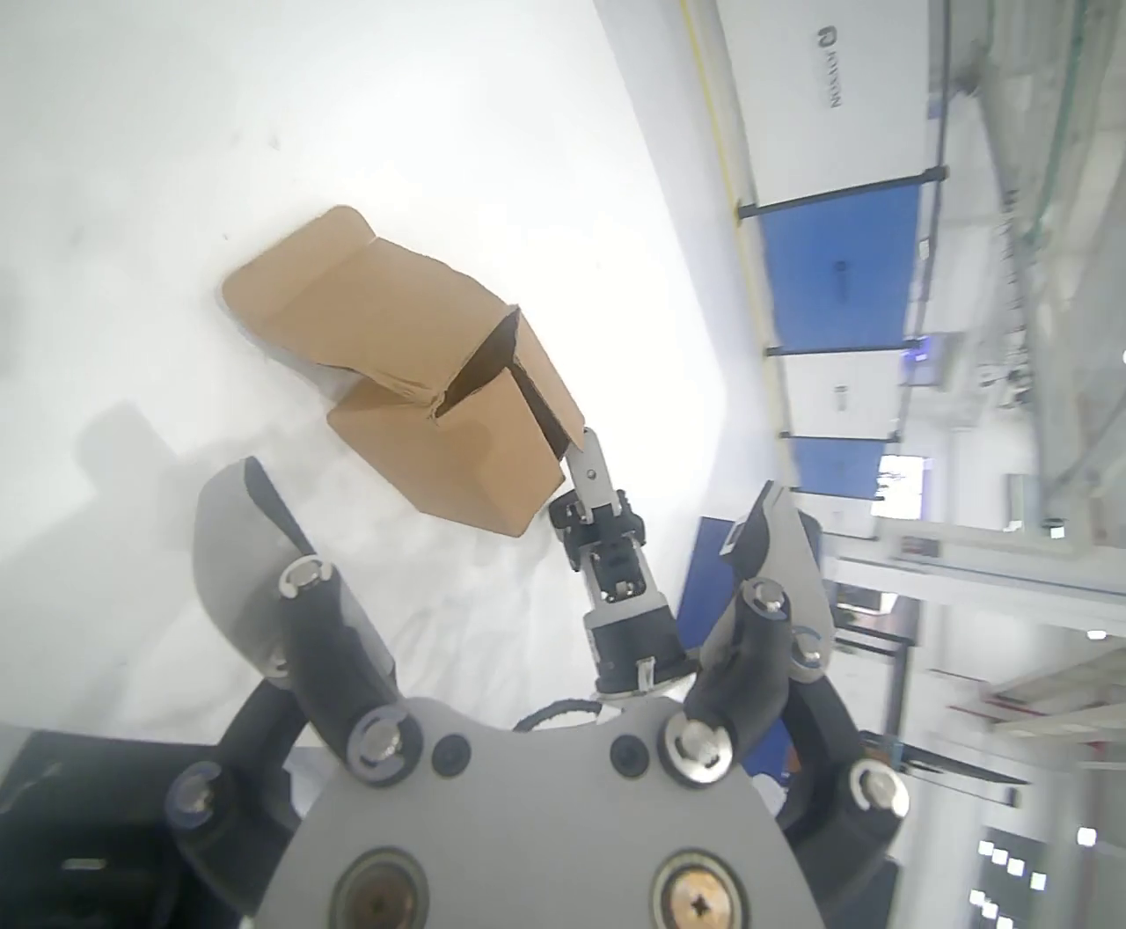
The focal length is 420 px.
Prompt: Work out how far the brown carton is from the camera's viewpoint.
Response: 16.6 centimeters

Prompt: Determine the length of the brown carton.
Response: 16.5 centimeters

